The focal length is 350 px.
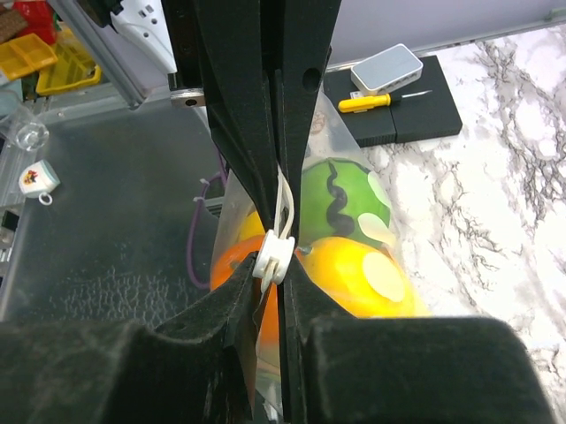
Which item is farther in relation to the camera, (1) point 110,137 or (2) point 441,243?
(1) point 110,137

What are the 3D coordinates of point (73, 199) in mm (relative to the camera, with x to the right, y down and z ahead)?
(-385, -28, 624)

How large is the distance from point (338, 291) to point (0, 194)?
0.754 meters

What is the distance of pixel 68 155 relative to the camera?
67.7cm

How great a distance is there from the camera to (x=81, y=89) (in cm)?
75.4

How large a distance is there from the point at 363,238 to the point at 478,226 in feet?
1.145

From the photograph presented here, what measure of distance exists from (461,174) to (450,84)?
0.604 ft

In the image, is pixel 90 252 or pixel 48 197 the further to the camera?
pixel 48 197

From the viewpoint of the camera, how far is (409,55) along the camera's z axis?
22.78 inches

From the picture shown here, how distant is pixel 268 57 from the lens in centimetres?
13.2

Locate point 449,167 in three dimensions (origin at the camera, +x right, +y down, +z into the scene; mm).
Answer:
(251, -72, 527)

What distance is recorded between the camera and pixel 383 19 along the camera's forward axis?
0.637 metres

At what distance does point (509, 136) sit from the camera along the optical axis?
20.97 inches

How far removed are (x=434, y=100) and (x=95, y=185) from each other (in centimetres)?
60.7

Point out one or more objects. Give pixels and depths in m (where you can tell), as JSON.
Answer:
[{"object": "black block", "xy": [402, 111], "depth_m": 0.557}, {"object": "striped green ball", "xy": [340, 199]}, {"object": "yellow screwdriver", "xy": [376, 100], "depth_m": 0.556}]

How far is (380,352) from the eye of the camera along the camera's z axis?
0.031 meters

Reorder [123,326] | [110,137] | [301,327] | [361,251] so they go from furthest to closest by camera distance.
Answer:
1. [110,137]
2. [361,251]
3. [301,327]
4. [123,326]

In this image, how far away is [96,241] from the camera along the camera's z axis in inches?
22.67
